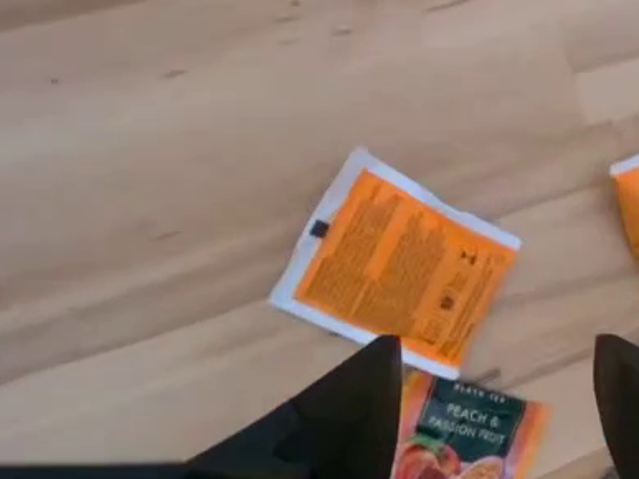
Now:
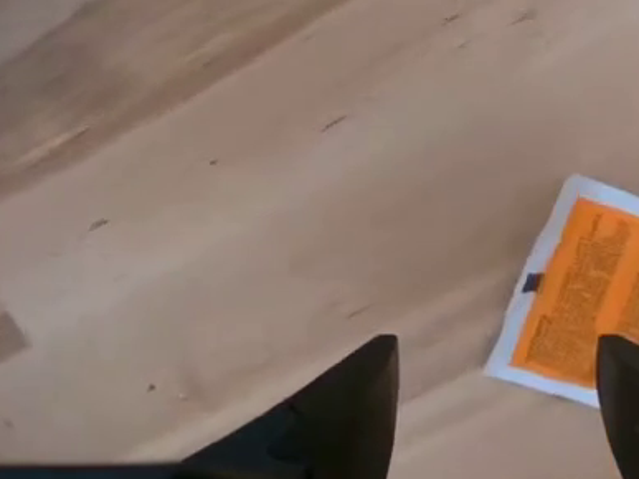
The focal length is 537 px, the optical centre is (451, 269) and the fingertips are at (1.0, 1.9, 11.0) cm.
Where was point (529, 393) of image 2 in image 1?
[307, 326]
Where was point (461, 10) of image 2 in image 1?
[292, 16]
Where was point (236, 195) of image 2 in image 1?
[70, 113]
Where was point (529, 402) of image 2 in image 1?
[306, 334]
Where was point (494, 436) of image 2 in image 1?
[270, 361]
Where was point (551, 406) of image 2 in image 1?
[325, 340]
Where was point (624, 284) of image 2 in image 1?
[391, 241]
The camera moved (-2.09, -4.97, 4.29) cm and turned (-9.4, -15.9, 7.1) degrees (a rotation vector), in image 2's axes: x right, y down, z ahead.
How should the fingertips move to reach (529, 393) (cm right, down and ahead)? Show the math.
In image 1: (307, 326)
Lens distortion: small
Without the rotation = (307, 326) rotated by (9.4, 15.9, -7.1) degrees = (462, 245)
Shift in y = 245 - 393 = -148 px
Pixels from centre = 245 - 269 = -24 px
Depth = (focal length * move down - pixels from centre * move ahead) / shift = (537 * (-4.97) - (-24) * 4.29) / (-148) = (-2668.89 - (-102.96)) / (-148) = -2565.93 / (-148) = 17.3 cm
Right of the camera = (x - centre x) * depth / focal length = (529 - 451) * 17.3 / 537 = 2.5 cm
Down from the camera = (y - centre y) * depth / focal length = (393 - 269) * 17.3 / 537 = 4.0 cm
From the fingertips = (right, down, depth) - fingertips = (2.5, 4.0, 17.3) - (1.0, 1.9, 11.0) = (1.5, 2.1, 6.3) cm
Would the fingertips close on that exact spot? no
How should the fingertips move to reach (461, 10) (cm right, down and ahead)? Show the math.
In image 1: (292, 16)
Lens distortion: small
Without the rotation = (292, 16) rotated by (9.4, 15.9, -7.1) degrees = (402, -71)
Shift in y = -71 - 10 = -81 px
Pixels from centre = -71 - 269 = -340 px
Depth = (focal length * move down - pixels from centre * move ahead) / shift = (537 * (-4.97) - (-340) * 4.29) / (-81) = (-2668.89 - (-1458.6)) / (-81) = -1210.29 / (-81) = 14.9 cm
Right of the camera = (x - centre x) * depth / focal length = (461 - 451) * 14.9 / 537 = 0.3 cm
Down from the camera = (y - centre y) * depth / focal length = (10 - 269) * 14.9 / 537 = -7.2 cm
From the fingertips = (right, down, depth) - fingertips = (0.3, -7.2, 14.9) - (1.0, 1.9, 11.0) = (-0.7, -9.1, 3.9) cm
Would the fingertips close on that exact spot? no
